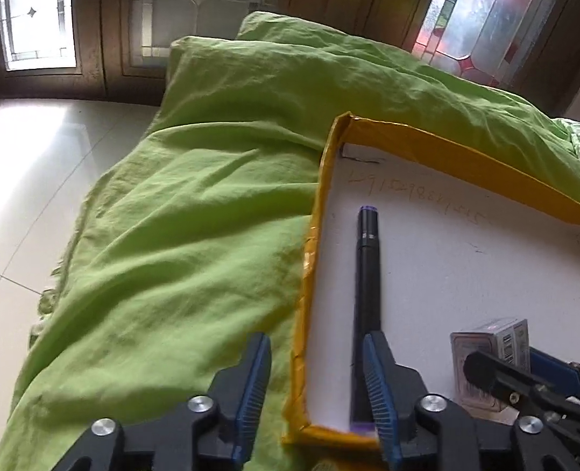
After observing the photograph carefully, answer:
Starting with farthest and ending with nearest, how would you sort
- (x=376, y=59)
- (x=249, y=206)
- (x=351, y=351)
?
(x=376, y=59) > (x=249, y=206) > (x=351, y=351)

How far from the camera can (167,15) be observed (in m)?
0.87

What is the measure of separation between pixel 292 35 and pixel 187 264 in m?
0.36

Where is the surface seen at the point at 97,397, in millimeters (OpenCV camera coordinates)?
(-95, 75, 126)

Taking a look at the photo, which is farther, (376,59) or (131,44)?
(131,44)

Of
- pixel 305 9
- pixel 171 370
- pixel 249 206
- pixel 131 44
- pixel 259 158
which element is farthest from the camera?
pixel 131 44

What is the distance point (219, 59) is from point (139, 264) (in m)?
0.19

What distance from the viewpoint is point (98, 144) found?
969 millimetres

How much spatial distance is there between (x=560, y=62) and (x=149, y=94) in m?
1.44

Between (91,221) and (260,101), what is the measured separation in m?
0.16

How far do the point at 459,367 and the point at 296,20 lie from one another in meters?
0.47

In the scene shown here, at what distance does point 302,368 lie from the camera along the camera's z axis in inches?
5.09

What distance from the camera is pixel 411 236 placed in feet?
0.76

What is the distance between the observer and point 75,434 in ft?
0.39

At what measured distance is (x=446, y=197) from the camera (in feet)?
0.86

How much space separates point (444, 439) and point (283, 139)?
0.792 ft

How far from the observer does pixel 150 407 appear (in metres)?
0.13

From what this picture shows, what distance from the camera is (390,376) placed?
0.08 m

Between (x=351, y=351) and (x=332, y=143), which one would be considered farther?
(x=332, y=143)

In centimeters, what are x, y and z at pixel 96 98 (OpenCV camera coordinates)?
(-80.0, -56.8, 110.7)

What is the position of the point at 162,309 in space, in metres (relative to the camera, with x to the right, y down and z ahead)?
(-0.066, 0.037, 0.159)

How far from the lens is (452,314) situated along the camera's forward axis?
199 mm

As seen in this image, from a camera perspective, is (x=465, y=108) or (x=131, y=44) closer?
(x=465, y=108)
